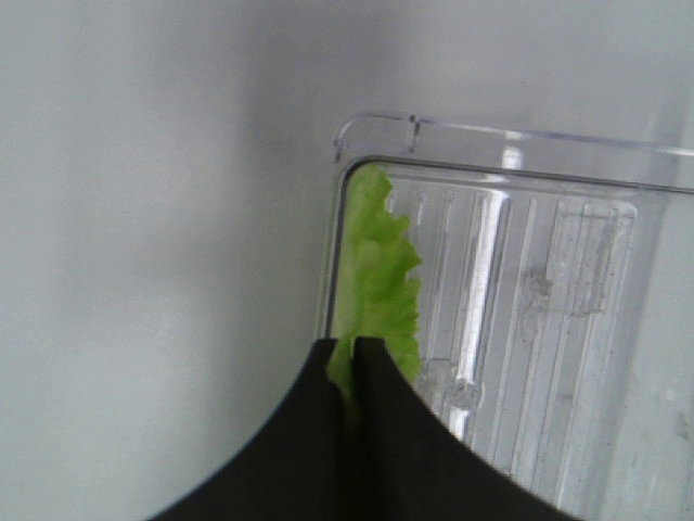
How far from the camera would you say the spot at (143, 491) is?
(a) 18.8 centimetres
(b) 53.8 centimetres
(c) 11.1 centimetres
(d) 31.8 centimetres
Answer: a
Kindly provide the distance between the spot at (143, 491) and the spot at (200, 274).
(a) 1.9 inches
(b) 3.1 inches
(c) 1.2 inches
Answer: b
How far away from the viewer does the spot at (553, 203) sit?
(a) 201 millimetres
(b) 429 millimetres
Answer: a
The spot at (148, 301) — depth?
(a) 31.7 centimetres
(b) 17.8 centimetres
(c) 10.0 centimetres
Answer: b
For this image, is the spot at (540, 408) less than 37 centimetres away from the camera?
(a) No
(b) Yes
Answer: b
